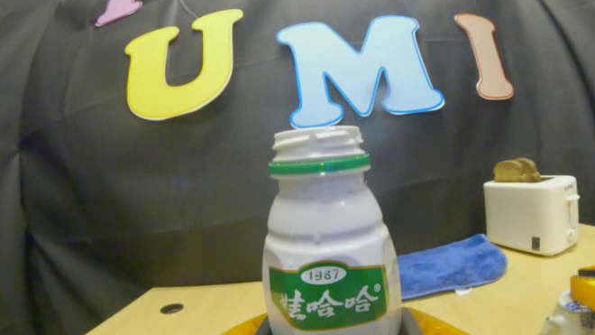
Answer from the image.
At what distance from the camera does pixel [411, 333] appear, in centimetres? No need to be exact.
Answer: 9cm
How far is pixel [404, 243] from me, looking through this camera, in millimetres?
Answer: 637mm
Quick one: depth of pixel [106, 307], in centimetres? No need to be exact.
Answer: 64cm
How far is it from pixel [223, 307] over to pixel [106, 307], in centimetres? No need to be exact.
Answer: 47cm
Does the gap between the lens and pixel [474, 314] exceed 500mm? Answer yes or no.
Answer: no
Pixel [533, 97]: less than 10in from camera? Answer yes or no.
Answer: no
